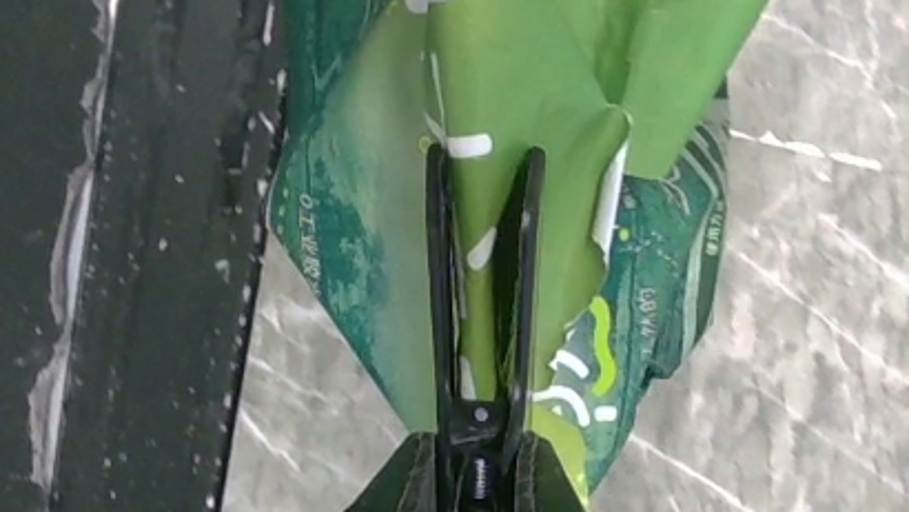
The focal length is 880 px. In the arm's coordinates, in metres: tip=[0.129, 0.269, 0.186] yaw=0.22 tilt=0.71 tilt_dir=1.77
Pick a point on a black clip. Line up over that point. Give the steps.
Black clip: pixel (479, 431)
Where the gripper would land: (477, 456)
Error right in the image ≈ 0.001 m
Error up in the image ≈ 0.006 m
Image right, in the arm's axes = (cos(yaw), sin(yaw)) = (cos(0.22), sin(0.22)) = (0.976, 0.218)
Image up, in the arm's axes = (-sin(yaw), cos(yaw)) = (-0.218, 0.976)
Move = error right * image right + error up * image up = 0.001 * (0.976, 0.218) + 0.006 * (-0.218, 0.976) = (0.000, 0.006) m
Goal = tip + move = (0.129, 0.269) + (0.000, 0.006) = (0.129, 0.275) m
Distance to move = sqrt(0.000^2 + 0.006^2) = 0.006 m
Lined up to begin with (within 0.02 m)? 0.006 < 0.02, so yes
